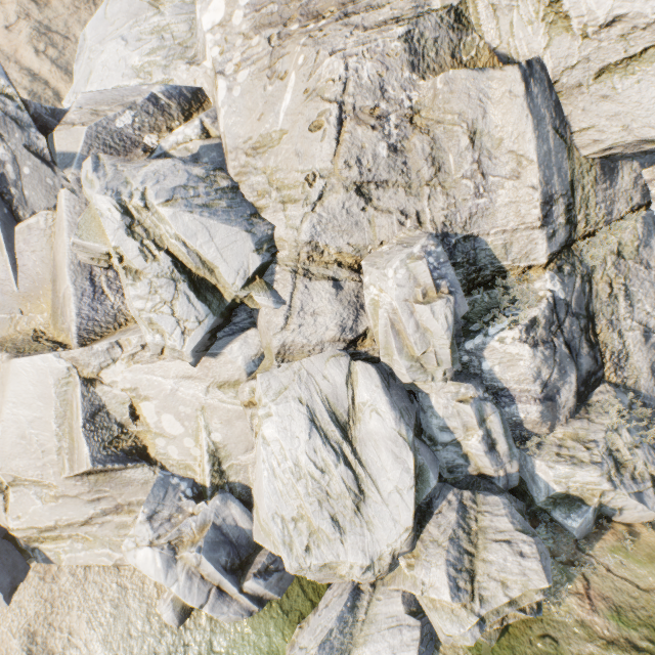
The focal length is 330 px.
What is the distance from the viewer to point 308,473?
9.07m

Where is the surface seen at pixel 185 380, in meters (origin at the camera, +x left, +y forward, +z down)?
(4.49, 10.38, 1.67)

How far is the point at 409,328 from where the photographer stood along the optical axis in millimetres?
8727

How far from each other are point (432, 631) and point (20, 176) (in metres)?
18.3

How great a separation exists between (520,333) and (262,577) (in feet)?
35.3

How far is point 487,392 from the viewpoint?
1005cm

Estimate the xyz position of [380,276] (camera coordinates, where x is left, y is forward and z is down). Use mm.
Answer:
(-1422, 8836, -1367)

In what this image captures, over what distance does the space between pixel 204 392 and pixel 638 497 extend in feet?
42.6

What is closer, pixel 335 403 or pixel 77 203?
pixel 335 403

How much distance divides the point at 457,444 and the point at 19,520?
14397mm

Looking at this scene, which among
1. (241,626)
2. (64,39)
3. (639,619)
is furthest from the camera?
(64,39)

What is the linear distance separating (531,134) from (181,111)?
10.6 meters

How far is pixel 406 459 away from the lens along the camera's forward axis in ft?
29.0

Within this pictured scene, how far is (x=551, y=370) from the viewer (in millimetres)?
9898

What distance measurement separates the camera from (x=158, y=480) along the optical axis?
34.0ft

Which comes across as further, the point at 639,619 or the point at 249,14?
the point at 249,14

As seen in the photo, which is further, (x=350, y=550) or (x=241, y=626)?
(x=241, y=626)

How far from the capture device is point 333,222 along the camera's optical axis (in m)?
9.49

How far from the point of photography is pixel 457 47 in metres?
9.19

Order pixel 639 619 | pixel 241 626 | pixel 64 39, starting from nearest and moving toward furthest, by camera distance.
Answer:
1. pixel 639 619
2. pixel 241 626
3. pixel 64 39

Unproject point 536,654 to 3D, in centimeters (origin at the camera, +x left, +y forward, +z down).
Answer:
(-533, 834, 832)

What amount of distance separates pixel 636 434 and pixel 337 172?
11.9m

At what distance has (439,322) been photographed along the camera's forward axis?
27.9ft
